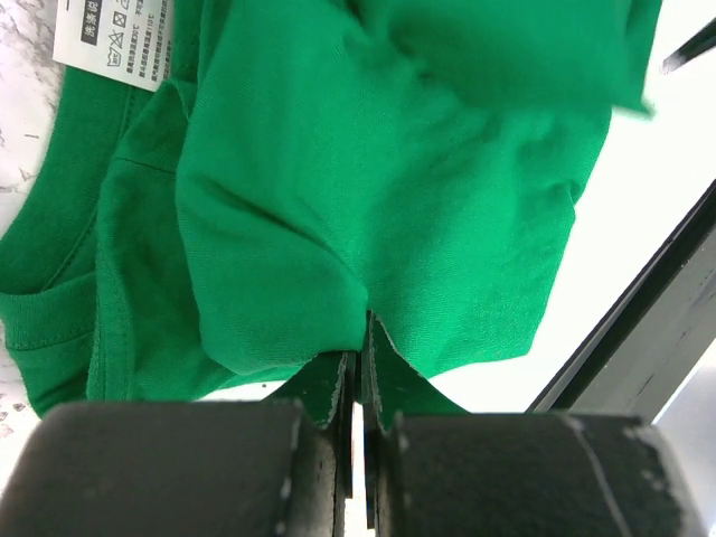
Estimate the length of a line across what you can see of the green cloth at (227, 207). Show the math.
Real span ≈ 21.6 cm
Edge pixels: (24, 207), (573, 207)
Apparent span = 573 − 24 = 549 px
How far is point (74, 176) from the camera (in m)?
0.130
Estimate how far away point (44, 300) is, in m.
0.129
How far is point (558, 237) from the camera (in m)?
0.212
